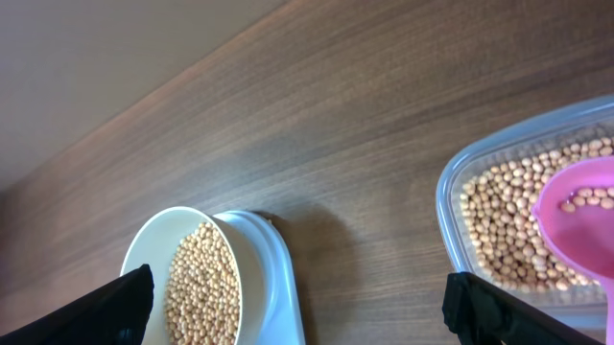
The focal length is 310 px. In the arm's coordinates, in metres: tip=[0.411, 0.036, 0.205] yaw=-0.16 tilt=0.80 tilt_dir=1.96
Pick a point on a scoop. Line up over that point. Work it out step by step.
Scoop: pixel (578, 231)
Going straight down, the gripper lands at: (419, 259)
Offset right in the picture ≈ 0.106 m
Offset up in the picture ≈ 0.022 m
Picture right, in the arm's axes = (cos(yaw), sin(yaw)) = (cos(-0.16), sin(-0.16)) = (0.987, -0.159)
Picture up, in the arm's axes = (-sin(yaw), cos(yaw)) = (0.159, 0.987)
Move = offset right × picture right + offset up × picture up = 0.106 × (0.987, -0.159) + 0.022 × (0.159, 0.987) = (0.108, 0.005) m
Target = tip + move = (0.411, 0.036) + (0.108, 0.005) = (0.519, 0.041) m
Length of the move = √(0.108² + 0.005²) = 0.108 m
Already lined up (within 0.02 m)? 0.108 ≥ 0.02, so no
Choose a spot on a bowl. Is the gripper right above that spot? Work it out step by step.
Bowl: pixel (176, 221)
Going straight down, the gripper lands at: (419, 259)
Offset right in the picture ≈ -0.227 m
Offset up in the picture ≈ 0.034 m
Picture right, in the arm's axes = (cos(yaw), sin(yaw)) = (cos(-0.16), sin(-0.16)) = (0.987, -0.159)
Picture up, in the arm's axes = (-sin(yaw), cos(yaw)) = (0.159, 0.987)
Move = offset right × picture right + offset up × picture up = -0.227 × (0.987, -0.159) + 0.034 × (0.159, 0.987) = (-0.219, 0.070) m
Target = tip + move = (0.411, 0.036) + (-0.219, 0.070) = (0.192, 0.106) m
Length of the move = √((-0.219)² + 0.070²) = 0.230 m
Lined up (within 0.02 m)? 0.230 ≥ 0.02, so no
